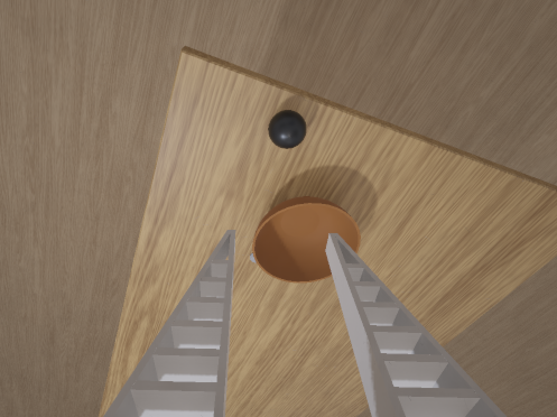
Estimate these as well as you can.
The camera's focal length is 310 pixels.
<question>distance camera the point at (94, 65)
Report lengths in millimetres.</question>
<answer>Roughly 1003 mm.</answer>
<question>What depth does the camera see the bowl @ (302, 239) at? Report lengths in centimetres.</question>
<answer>It's about 46.5 cm away.</answer>
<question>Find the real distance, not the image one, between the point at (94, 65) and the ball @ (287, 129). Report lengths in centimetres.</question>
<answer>Close to 104.4 cm.</answer>
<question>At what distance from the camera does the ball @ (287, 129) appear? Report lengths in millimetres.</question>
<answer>I'd estimate 320 mm.</answer>
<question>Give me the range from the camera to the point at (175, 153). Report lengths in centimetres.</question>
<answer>About 36.5 cm.</answer>
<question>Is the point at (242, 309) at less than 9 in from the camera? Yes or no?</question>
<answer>No.</answer>
